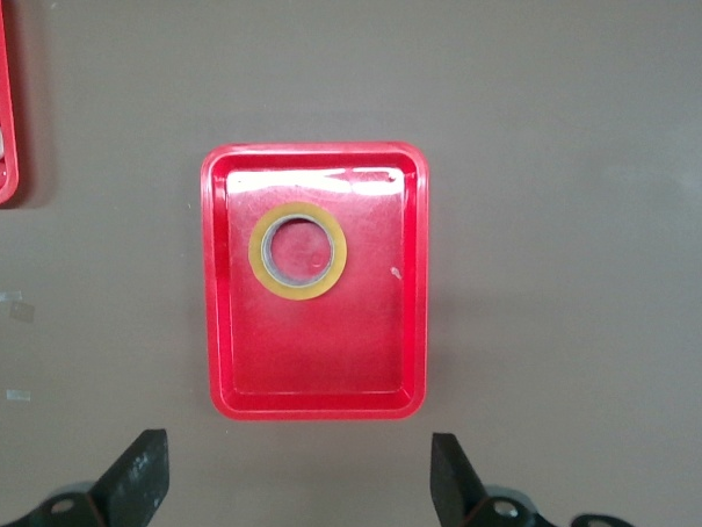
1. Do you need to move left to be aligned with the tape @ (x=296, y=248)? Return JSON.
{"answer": true}
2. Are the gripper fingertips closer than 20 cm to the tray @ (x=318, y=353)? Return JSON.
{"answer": false}
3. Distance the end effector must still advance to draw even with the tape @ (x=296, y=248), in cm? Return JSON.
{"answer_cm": 40.3}
